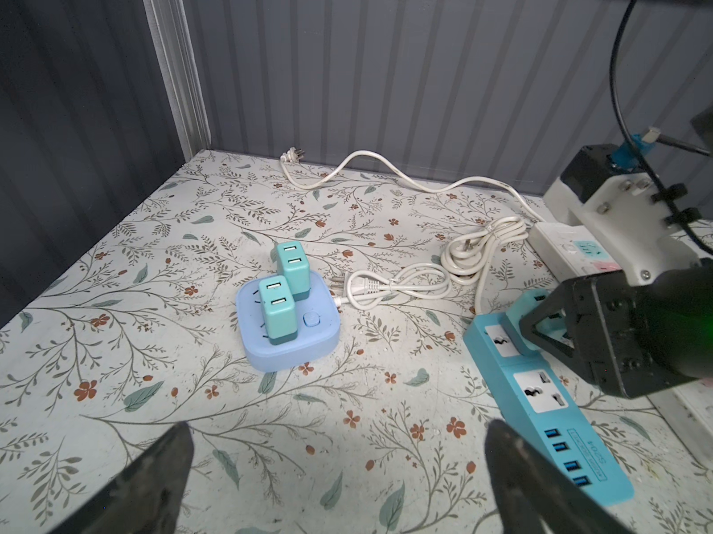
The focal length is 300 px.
1. Estimate the distance between the camera and point (256, 45).
516 millimetres
2. Work out whether point (366, 515) or point (361, 205) is the more distant one.
Point (361, 205)
3. What's the spatial distance between point (366, 515) and point (53, 185)?
486 millimetres
4. the depth at point (53, 185)?
351 millimetres
5. farther from camera: point (639, 492) than point (4, 159)?
No
6. is the camera less than 1000 millimetres away from point (260, 218)
Yes
